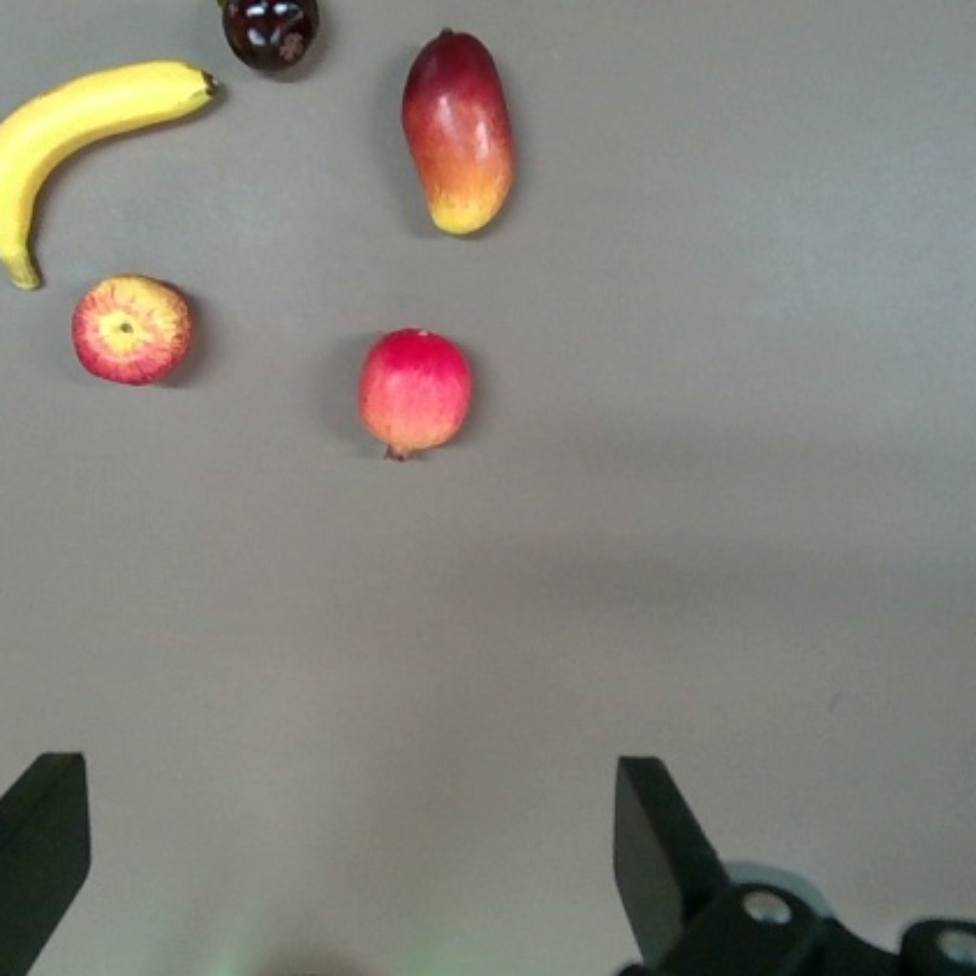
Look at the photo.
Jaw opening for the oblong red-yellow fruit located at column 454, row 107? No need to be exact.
about 6 cm

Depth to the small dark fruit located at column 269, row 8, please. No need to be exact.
about 55 cm

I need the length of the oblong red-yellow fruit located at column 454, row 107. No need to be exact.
about 12 cm

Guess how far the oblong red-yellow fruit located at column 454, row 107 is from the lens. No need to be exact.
about 55 cm

